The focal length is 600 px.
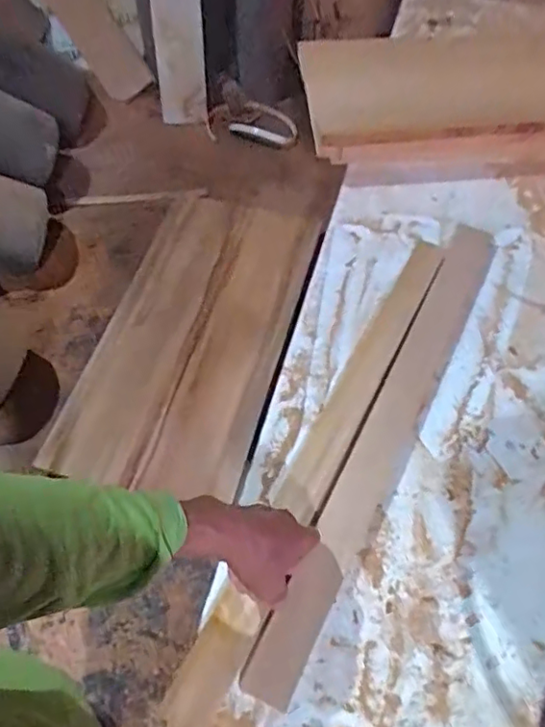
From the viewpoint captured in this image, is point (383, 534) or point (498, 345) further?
point (498, 345)

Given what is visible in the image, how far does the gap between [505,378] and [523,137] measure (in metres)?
0.448

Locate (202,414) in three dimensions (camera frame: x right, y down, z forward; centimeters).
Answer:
(-20.2, 14.8, 173.1)

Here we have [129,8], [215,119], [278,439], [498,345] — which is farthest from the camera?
[215,119]

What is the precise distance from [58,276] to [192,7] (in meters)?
0.925

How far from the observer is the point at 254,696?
569mm

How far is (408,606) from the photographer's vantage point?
0.626m

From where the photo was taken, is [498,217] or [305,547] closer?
[305,547]

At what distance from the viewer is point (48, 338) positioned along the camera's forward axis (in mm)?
1839

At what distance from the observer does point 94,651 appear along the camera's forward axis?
1.333m

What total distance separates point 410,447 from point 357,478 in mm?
81

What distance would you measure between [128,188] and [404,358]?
197.4 centimetres

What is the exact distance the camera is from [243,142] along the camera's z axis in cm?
225.6

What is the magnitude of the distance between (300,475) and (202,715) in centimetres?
25.5

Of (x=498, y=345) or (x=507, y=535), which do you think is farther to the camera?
(x=498, y=345)

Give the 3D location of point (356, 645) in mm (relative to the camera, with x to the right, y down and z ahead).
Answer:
(84, 282, 602)

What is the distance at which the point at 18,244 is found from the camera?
83.22 inches

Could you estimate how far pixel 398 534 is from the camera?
666mm

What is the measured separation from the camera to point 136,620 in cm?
136.6

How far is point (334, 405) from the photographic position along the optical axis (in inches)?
29.09

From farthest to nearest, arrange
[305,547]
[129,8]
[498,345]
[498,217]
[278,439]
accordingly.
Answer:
[129,8] → [498,217] → [498,345] → [278,439] → [305,547]

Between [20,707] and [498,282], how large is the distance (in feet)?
2.476

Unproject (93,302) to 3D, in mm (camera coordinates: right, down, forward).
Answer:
(-601, -205, 2025)
